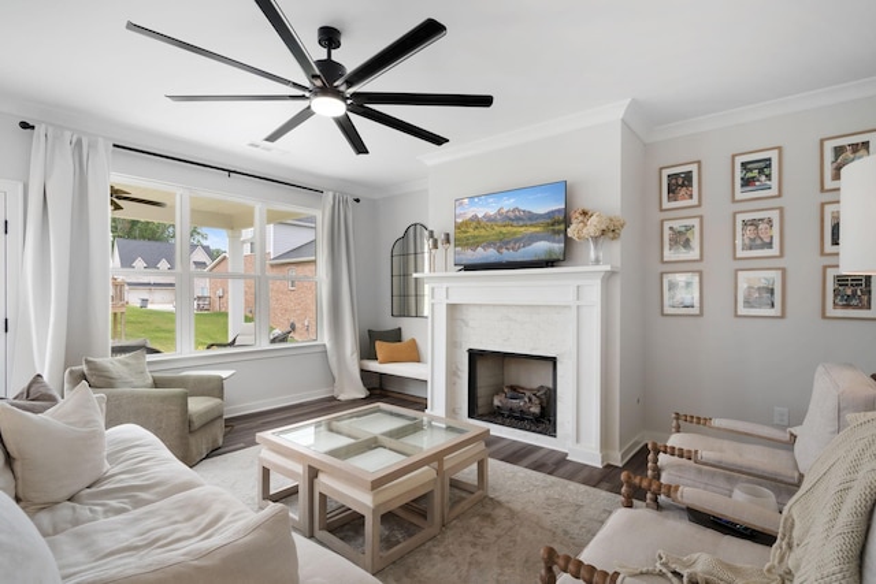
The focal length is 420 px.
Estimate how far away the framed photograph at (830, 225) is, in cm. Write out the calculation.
Edges: (830, 201), (830, 255)
Physical size ≈ 36.7 cm
Apparent size = 255 − 201 = 54 px
Depth = focal length × physical size ÷ apparent size = 420 × 36.7 ÷ 54 = 285.4 cm
